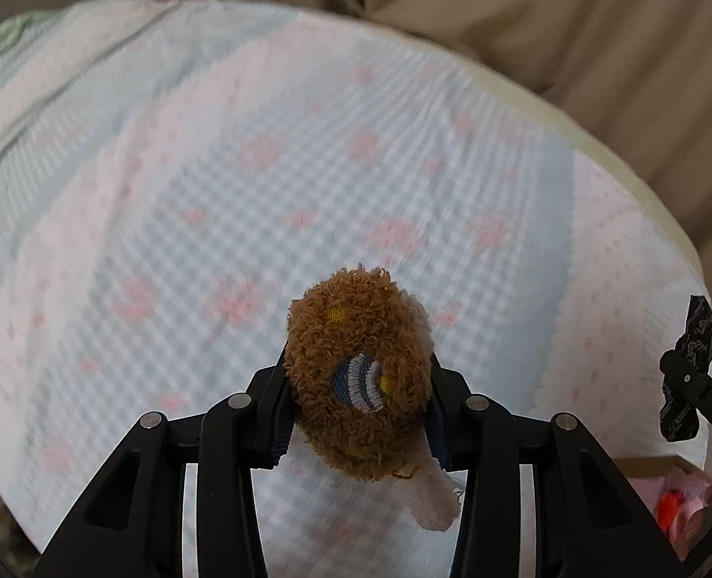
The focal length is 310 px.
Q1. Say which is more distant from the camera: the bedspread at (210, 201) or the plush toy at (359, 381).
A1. bedspread

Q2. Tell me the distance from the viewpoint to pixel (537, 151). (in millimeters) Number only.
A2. 379

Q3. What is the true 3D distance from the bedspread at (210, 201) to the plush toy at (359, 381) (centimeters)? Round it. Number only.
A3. 25

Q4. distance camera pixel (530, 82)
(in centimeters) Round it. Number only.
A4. 44

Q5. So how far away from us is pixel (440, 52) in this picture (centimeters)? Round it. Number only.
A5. 44

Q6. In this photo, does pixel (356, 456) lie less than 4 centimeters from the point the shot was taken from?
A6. No

